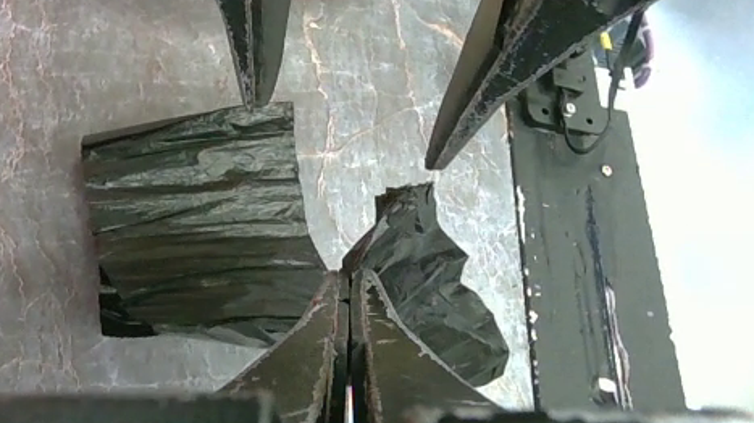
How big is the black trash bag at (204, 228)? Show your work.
Actual size ≈ 13.3 cm
Endpoints: (191, 116), (218, 339)
Size in the image = √((218 - 191)² + (339 - 116)²) = 225 px
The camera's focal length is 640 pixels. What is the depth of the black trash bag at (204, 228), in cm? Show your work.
Distance = focal length · actual size / size in the image = 640 · 13.3 / 225 = 37.8 cm
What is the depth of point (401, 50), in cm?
46.9
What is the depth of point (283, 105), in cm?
40.9
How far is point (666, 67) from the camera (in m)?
0.557
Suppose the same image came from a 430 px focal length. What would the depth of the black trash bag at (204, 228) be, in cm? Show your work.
Distance = focal length · actual size / size in the image = 430 · 13.3 / 225 = 25.4 cm
